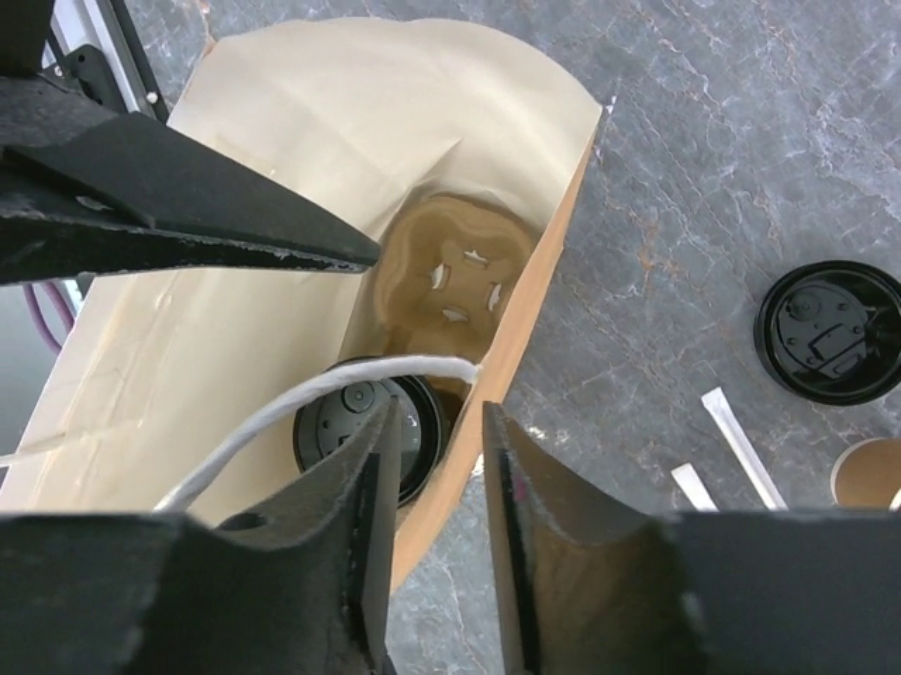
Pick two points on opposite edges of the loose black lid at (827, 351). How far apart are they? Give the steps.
Physical size ≈ 8.9 cm
Edges: (827, 262), (827, 404)
Size in pixels = 404 - 262 = 142 px
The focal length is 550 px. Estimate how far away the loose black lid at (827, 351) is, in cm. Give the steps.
Depth = focal length · physical size / size in pixels = 550 · 8.9 / 142 = 34.5 cm
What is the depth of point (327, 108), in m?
0.199
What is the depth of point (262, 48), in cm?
16.1
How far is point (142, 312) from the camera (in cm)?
20.1
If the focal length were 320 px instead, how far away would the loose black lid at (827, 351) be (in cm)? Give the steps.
Depth = focal length · physical size / size in pixels = 320 · 8.9 / 142 = 20.1 cm
